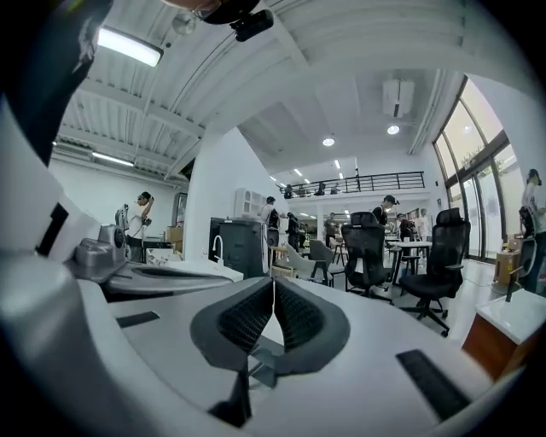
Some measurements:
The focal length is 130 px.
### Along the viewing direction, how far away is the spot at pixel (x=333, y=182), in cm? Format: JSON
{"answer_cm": 620.1}

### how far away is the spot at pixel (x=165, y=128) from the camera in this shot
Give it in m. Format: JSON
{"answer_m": 1.736}

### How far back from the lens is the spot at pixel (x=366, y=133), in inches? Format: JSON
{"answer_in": 180.0}

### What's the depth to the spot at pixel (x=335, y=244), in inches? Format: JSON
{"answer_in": 115.6}

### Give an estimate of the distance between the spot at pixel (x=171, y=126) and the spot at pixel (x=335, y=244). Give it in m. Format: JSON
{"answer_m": 4.106}

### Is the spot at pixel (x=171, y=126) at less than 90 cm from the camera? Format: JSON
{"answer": false}

